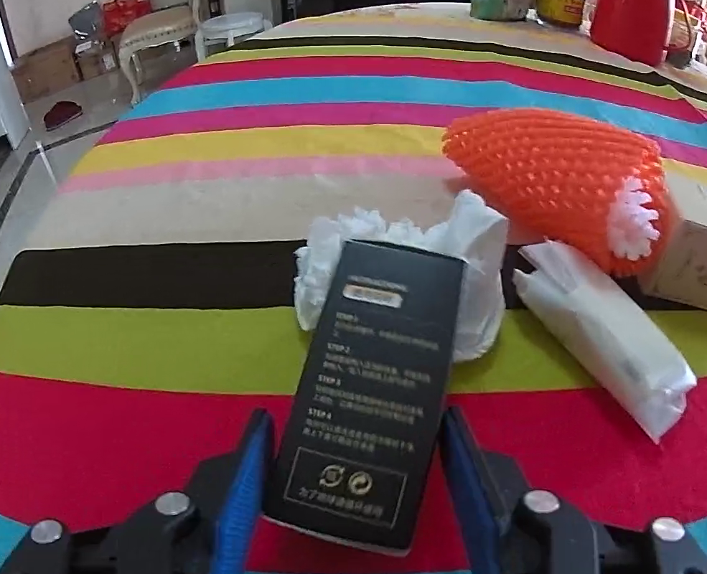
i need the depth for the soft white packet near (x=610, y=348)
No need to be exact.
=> 151 millimetres.
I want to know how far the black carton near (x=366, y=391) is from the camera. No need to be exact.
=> 113 millimetres.
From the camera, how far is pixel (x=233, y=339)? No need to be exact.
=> 182 millimetres.
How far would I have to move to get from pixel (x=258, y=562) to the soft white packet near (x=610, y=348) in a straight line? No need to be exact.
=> 150 millimetres.
